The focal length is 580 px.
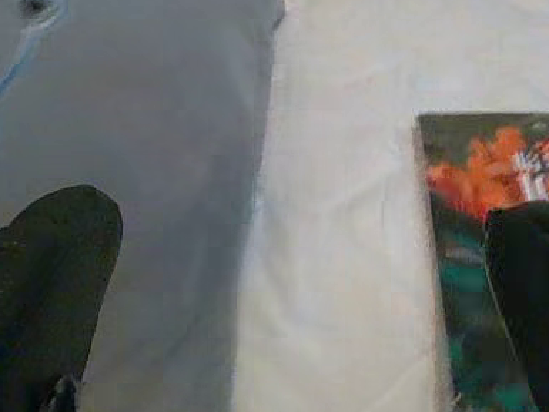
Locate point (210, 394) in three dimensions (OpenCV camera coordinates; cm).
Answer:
(-2.3, 6.9, 21.3)

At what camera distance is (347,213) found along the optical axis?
33.0cm

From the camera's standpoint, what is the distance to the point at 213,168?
212mm

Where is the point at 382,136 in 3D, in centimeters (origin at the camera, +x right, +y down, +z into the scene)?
(7.0, -4.5, 37.7)

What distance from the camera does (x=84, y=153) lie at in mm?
177

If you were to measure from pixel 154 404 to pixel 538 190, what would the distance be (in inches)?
9.69

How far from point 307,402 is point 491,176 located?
0.172 m

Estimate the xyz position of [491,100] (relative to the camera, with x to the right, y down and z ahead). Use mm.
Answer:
(153, -74, 409)

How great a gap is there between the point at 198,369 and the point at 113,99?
0.322ft

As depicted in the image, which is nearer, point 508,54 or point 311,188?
point 311,188

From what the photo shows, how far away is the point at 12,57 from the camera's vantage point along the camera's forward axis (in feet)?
0.554

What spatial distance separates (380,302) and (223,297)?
108 millimetres

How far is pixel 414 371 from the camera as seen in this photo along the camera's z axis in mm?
273

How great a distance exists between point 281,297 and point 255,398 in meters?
0.051

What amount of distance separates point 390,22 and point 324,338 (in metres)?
0.306

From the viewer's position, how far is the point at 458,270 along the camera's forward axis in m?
0.301

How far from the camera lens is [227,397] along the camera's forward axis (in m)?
0.243

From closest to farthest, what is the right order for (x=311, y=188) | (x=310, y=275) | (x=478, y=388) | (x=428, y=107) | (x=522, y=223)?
(x=522, y=223)
(x=478, y=388)
(x=310, y=275)
(x=311, y=188)
(x=428, y=107)

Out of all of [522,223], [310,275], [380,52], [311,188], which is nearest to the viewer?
[522,223]

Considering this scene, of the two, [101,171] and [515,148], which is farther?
[515,148]

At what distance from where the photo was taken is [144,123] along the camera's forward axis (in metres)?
0.195

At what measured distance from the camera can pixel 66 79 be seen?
0.585 ft

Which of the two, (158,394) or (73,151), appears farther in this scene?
(158,394)
